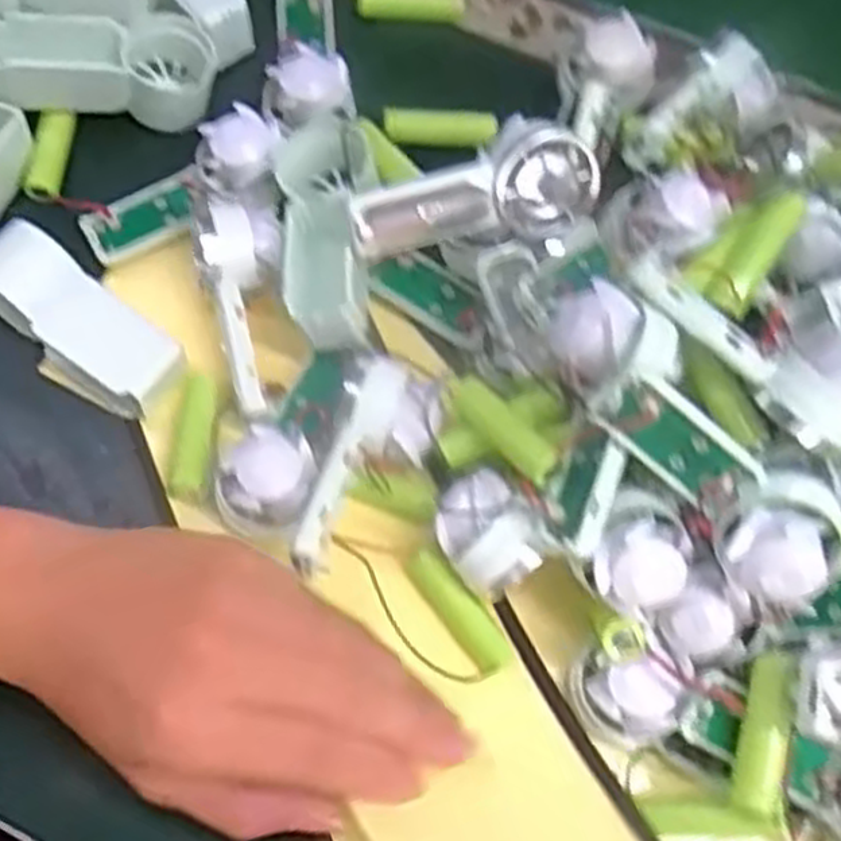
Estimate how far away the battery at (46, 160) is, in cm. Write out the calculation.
Edge pixels: (61, 109), (39, 198)
True size ≈ 4.1 cm
Size in pixels = √((61 - 39)² + (198 - 109)²) = 92 px
Focal length ≈ 980 px
Distance from the camera = focal length × true size / size in pixels = 980 × 4.1 / 92 = 43.7 cm
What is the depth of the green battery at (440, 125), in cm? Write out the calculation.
Edge pixels: (383, 125), (498, 129)
True size ≈ 5.2 cm
Size in pixels = √((498 - 383)² + (129 - 125)²) = 115 px
Distance from the camera = focal length × true size / size in pixels = 980 × 5.2 / 115 = 44.3 cm
